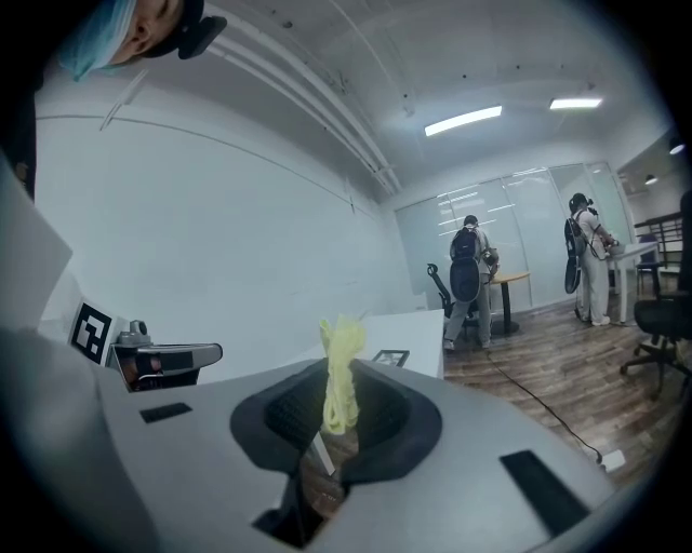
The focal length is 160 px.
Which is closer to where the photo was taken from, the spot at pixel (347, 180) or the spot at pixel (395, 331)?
the spot at pixel (395, 331)

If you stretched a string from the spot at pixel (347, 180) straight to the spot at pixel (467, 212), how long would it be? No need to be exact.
2.1 metres

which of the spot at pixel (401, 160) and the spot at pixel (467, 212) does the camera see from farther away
the spot at pixel (401, 160)

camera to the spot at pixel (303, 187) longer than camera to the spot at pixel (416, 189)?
no

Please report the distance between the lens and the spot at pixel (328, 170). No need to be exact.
1.8 metres

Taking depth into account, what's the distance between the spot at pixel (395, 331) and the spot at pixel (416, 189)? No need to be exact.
2.9 metres

